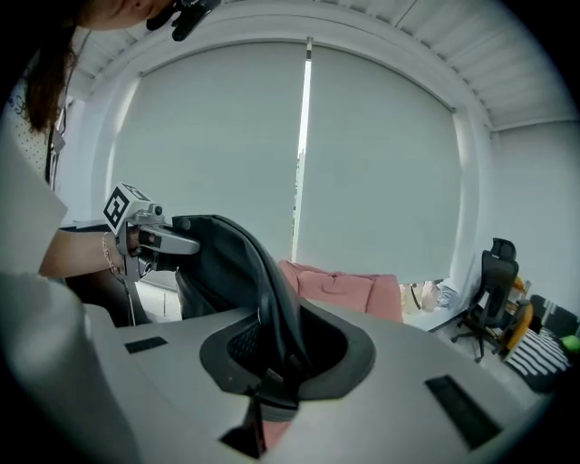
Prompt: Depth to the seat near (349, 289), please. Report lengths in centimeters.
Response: Seen from the camera, the seat near (349, 289) lies at a depth of 59.8 cm.

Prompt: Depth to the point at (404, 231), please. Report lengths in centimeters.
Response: Seen from the camera, the point at (404, 231) lies at a depth of 83.4 cm.

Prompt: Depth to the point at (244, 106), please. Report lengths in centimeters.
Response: Seen from the camera, the point at (244, 106) lies at a depth of 63.6 cm.

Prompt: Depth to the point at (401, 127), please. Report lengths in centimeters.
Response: Seen from the camera, the point at (401, 127) lies at a depth of 70.0 cm.

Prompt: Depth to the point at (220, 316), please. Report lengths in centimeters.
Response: Seen from the camera, the point at (220, 316) lies at a depth of 7.0 cm.

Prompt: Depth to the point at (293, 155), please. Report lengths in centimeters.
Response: Seen from the camera, the point at (293, 155) lies at a depth of 71.3 cm.

